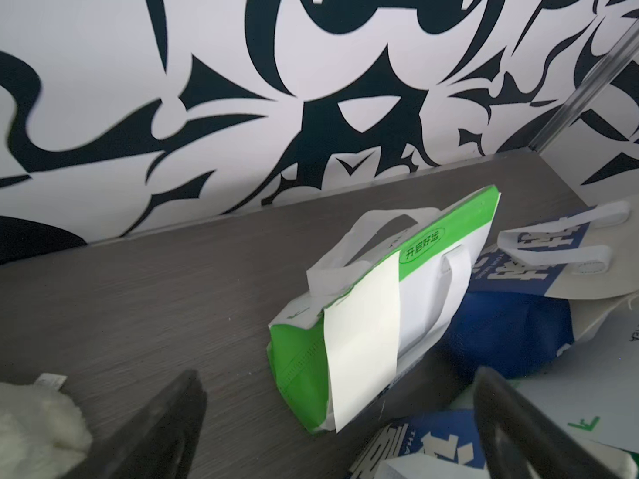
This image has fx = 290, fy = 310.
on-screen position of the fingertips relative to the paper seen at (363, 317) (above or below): Below.
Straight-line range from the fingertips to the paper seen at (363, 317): 10.8 centimetres.
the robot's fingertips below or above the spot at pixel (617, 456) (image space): Above.
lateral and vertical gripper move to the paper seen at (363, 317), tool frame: Right: 2.1 centimetres, then down: 5.7 centimetres.
